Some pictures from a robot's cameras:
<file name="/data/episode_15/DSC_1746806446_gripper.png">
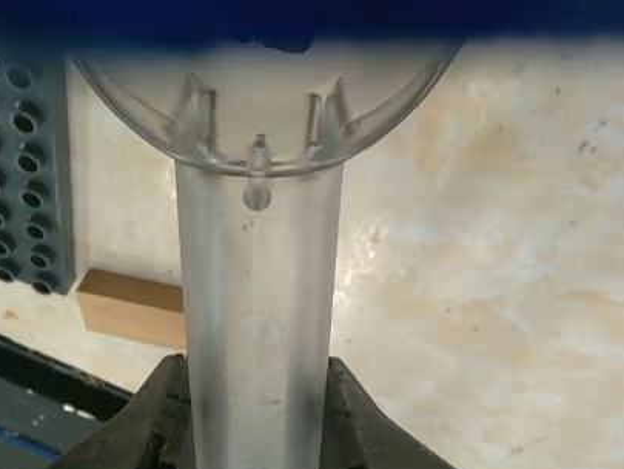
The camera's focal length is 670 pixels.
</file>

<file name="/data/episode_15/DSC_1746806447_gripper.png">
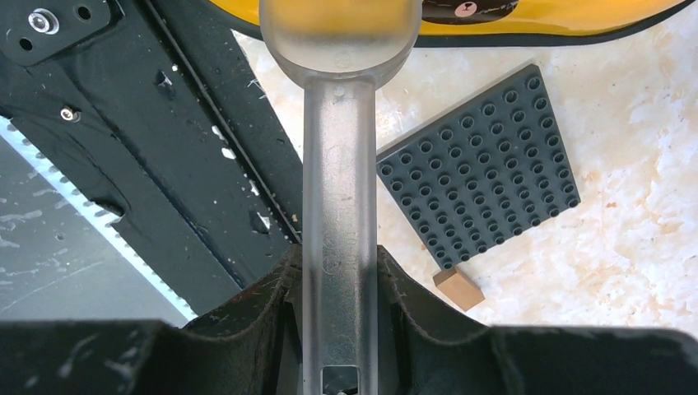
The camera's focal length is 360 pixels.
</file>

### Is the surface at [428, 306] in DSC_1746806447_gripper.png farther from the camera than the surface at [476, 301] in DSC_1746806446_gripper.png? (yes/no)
no

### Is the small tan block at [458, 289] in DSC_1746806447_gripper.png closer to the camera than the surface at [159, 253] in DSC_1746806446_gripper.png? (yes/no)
no

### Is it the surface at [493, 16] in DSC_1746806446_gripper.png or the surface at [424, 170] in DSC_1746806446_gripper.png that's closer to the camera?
the surface at [493, 16] in DSC_1746806446_gripper.png

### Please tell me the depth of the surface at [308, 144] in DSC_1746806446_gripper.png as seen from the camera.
~4.0in

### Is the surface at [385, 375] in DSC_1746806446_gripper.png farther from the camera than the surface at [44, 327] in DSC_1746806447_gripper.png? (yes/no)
yes

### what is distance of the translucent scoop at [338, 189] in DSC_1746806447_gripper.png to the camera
~4.6in

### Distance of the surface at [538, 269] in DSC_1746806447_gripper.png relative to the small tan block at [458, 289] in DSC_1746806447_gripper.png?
~3.3in

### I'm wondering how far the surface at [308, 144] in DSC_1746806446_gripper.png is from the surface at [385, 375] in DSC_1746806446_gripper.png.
~7.3in

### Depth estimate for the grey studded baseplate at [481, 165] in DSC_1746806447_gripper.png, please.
~10.4in

